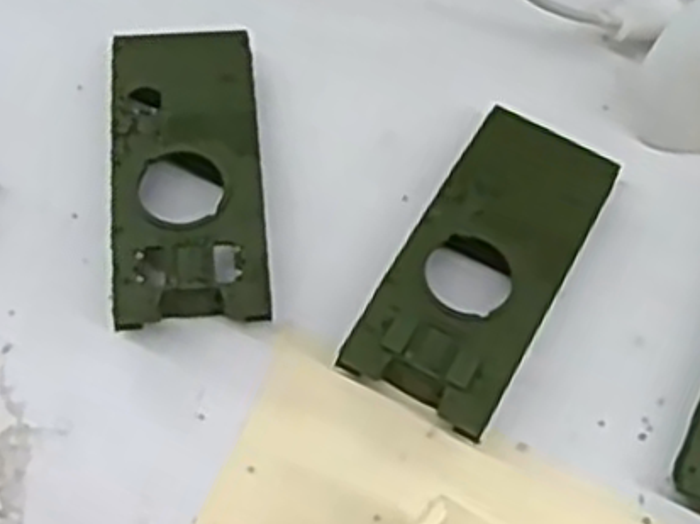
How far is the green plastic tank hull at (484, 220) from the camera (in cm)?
33.7
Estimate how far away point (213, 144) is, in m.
0.339
